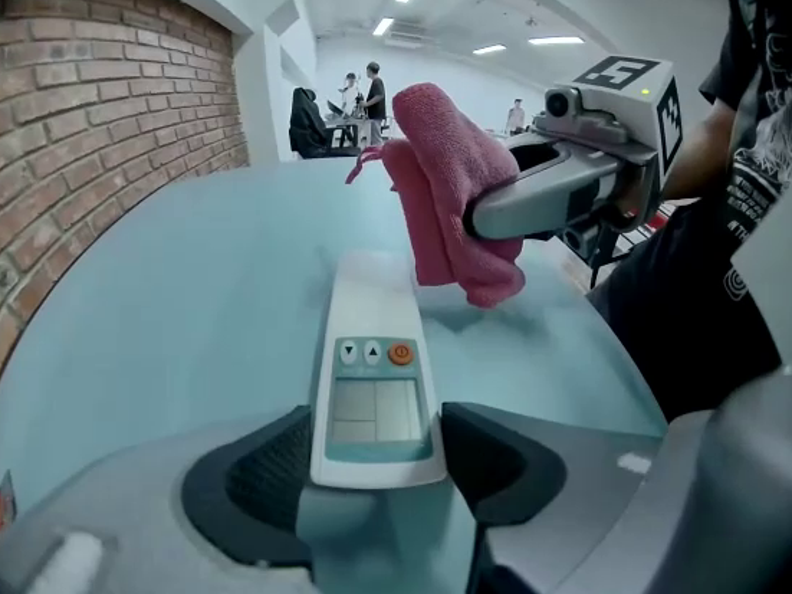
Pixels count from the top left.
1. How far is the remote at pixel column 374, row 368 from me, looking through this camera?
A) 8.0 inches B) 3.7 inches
B) 3.7 inches
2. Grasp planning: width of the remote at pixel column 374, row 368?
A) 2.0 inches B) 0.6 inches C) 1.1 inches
A) 2.0 inches
